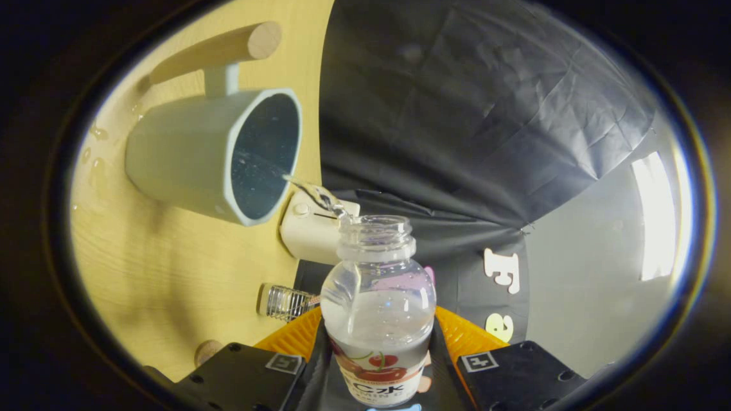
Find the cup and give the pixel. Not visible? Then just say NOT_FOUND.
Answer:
[215, 153]
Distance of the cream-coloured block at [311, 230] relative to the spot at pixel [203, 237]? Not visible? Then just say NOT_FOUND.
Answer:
~24.1 centimetres
